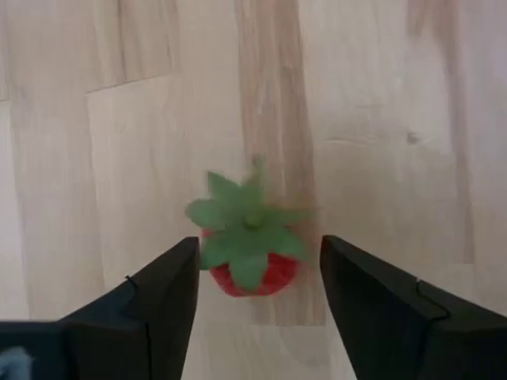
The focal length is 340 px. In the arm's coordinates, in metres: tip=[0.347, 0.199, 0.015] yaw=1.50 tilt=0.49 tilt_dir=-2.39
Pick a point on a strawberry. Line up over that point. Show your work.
Strawberry: at (246, 253)
Where the gripper would land: (261, 247)
Offset right in the image ~ -0.005 m
Offset up in the image ~ -0.001 m
Image right, in the arm's axes = (cos(yaw), sin(yaw)) = (cos(1.50), sin(1.50)) = (0.071, 0.997)
Image up, in the arm's axes = (-sin(yaw), cos(yaw)) = (-0.997, 0.071)
Move = offset right * image right + offset up * image up = -0.005 * (0.071, 0.997) + (-0.001) * (-0.997, 0.071) = (0.001, -0.005) m
Target = tip + move = (0.347, 0.199) + (0.001, -0.005) = (0.348, 0.194) m
Distance to move = sqrt(0.001**2 + (-0.005)**2) = 0.005 m
Already lined up (within 0.02 m)? 0.005 < 0.02, so yes
